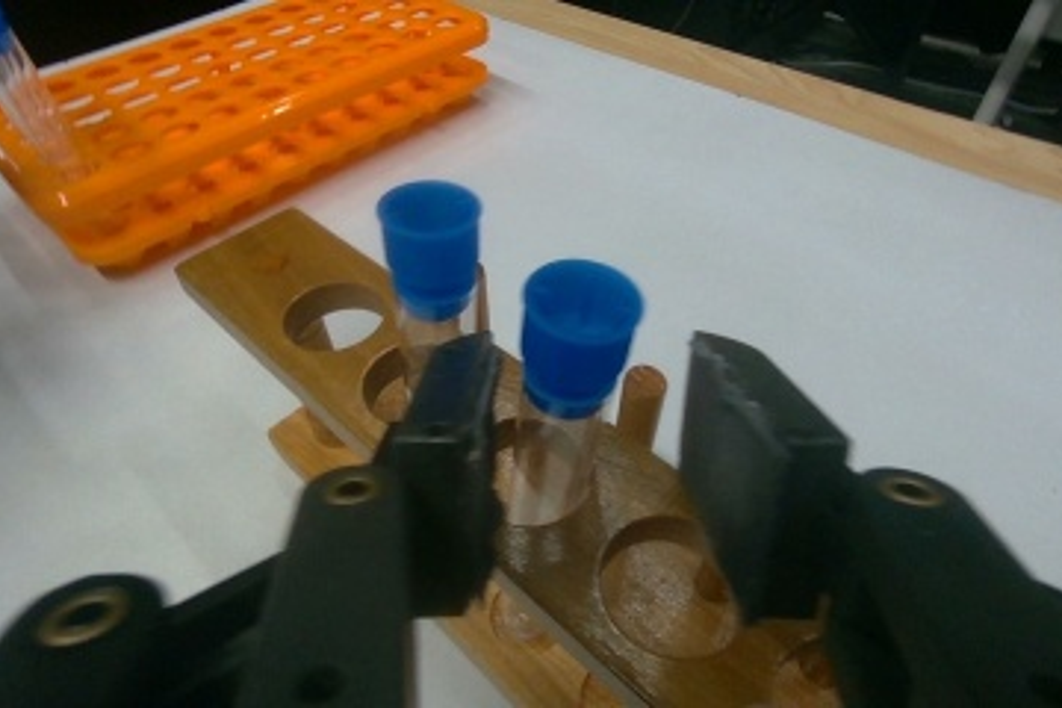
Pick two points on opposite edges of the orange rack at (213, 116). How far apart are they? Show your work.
Physical size ≈ 23.6 cm
Opposite edges: (20, 195), (486, 34)
Size in pixels = √((486 - 20)² + (195 - 34)²) = 493 px
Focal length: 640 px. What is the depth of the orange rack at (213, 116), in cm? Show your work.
Distance = focal length · physical size / size in pixels = 640 · 23.6 / 493 = 30.6 cm
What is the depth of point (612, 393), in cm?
9.3
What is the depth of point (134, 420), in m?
0.234
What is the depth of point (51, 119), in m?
0.243
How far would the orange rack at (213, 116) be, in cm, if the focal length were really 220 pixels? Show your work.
Distance = focal length · physical size / size in pixels = 220 · 23.6 / 493 = 10.5 cm
